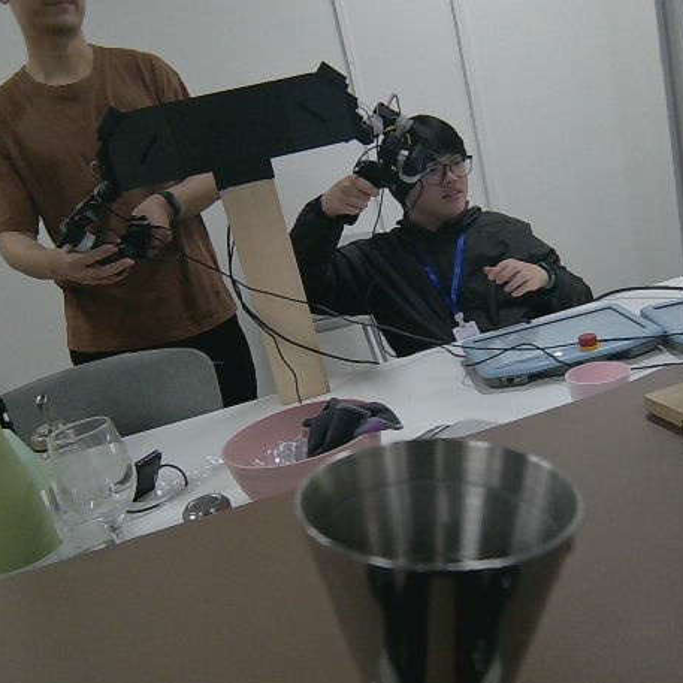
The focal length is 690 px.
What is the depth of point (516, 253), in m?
1.592
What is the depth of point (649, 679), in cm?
35.7
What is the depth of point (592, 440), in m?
0.628
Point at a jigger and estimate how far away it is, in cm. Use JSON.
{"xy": [441, 538], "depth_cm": 17.8}
